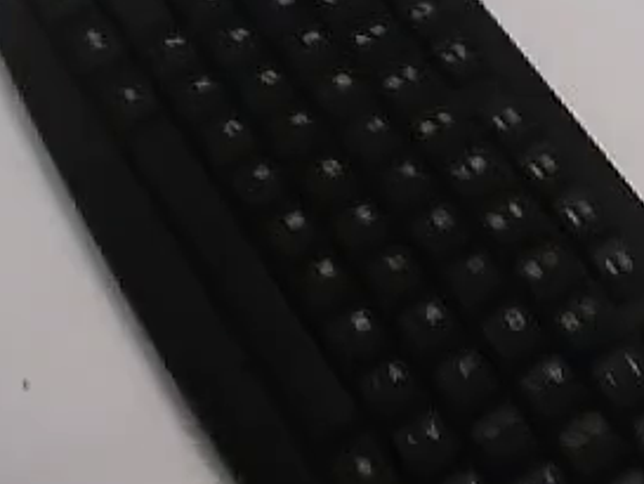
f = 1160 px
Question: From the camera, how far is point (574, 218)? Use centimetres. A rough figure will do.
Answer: Point (574, 218) sits about 34 cm away.

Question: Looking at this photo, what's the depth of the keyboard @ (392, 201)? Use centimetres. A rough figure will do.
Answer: It's roughly 35 cm from the lens.

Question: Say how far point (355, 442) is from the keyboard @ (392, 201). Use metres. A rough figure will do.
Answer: It comes to 0.08 m.

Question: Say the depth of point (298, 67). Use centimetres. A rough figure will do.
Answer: 37 cm or so.

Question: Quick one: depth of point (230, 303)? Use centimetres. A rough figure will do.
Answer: 34 cm.

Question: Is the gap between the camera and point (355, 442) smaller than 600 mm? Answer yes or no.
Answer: yes

